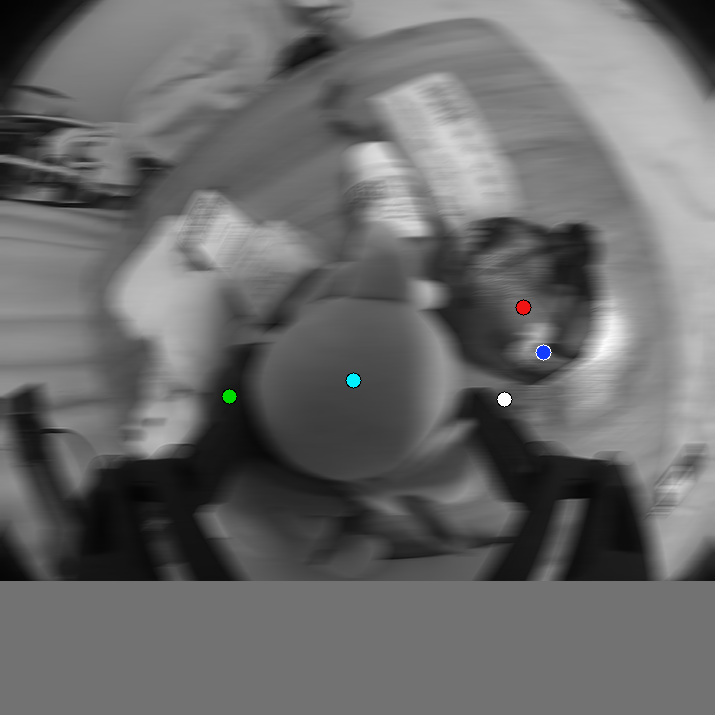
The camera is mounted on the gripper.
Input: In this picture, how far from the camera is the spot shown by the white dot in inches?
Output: I'd say 4.8 inches.
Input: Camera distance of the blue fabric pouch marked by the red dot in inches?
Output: I'd estimate 3.5 inches.
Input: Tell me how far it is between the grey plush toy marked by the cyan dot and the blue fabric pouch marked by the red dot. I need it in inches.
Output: Close to 2.6 inches.
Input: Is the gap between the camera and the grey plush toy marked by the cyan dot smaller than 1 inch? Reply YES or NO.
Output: NO
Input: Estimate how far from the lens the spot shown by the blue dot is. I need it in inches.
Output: Around 3.4 inches.
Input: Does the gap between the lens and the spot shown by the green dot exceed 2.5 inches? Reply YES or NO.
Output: YES
